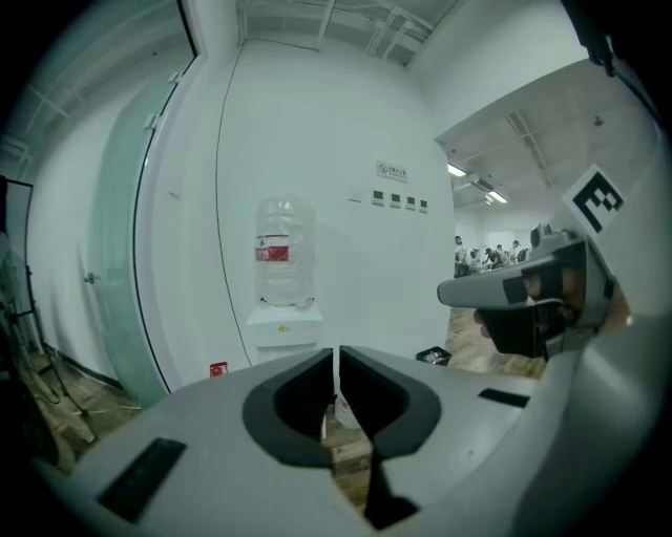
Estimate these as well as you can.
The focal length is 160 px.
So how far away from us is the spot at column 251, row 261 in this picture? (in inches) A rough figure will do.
Roughly 30 in from the viewpoint.

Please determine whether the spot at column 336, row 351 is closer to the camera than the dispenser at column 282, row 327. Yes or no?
no

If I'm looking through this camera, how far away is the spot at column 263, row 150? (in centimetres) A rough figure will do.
I'd estimate 71 cm.

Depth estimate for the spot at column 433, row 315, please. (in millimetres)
I'd say 1176 mm.

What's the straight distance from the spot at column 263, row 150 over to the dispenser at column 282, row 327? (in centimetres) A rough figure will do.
About 92 cm apart.

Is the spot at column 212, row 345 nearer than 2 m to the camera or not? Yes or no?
yes

